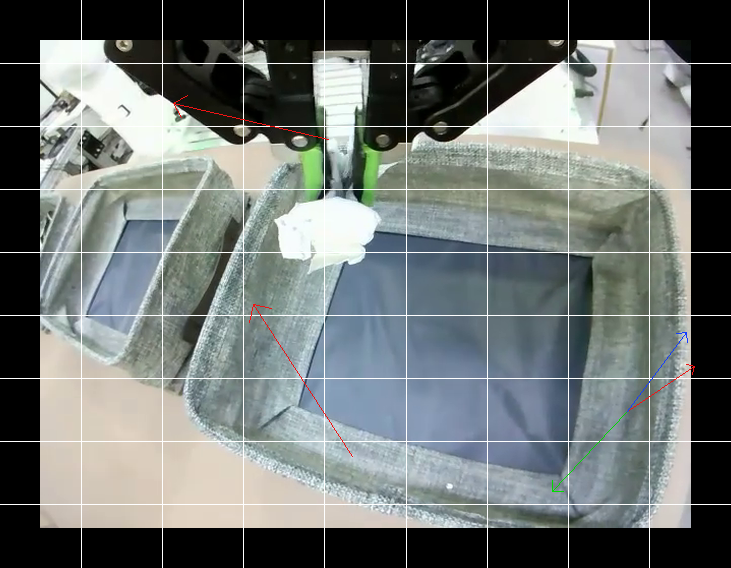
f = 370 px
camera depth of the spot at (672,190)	25.1 centimeters
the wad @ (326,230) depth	13.5 centimeters
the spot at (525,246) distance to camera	26.9 centimeters
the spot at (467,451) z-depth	22.4 centimeters
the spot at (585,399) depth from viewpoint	21.1 centimeters
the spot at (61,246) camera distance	39.2 centimeters
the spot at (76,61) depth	46.8 centimeters
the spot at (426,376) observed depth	25.5 centimeters
